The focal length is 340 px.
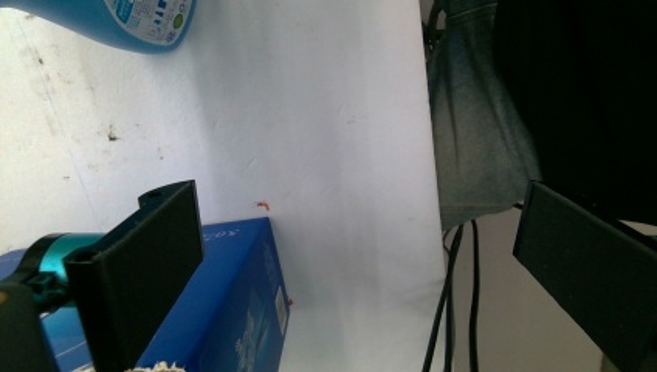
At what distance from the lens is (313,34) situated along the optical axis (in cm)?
24.9

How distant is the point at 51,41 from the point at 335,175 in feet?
0.791

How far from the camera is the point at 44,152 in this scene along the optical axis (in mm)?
279

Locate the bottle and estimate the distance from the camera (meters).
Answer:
[116,19], 0.178 meters

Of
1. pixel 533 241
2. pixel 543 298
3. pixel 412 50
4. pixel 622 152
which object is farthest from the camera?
pixel 543 298

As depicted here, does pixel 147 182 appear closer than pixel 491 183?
Yes

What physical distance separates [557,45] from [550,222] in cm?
29.6

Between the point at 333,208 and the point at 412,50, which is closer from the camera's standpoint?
the point at 412,50

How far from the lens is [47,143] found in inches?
10.89

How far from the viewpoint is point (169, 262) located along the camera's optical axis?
82mm

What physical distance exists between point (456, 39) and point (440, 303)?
28.9cm

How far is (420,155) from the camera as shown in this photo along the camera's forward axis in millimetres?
269

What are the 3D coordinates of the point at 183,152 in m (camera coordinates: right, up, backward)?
(-0.119, 0.027, -0.275)

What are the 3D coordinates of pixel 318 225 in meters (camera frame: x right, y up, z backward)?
(-0.009, -0.034, -0.288)

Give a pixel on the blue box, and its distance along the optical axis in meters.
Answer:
(223, 309), 0.173 meters

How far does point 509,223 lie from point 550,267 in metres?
1.010

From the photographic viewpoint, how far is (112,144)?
275mm

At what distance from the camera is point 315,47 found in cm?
25.1

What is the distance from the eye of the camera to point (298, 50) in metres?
0.252
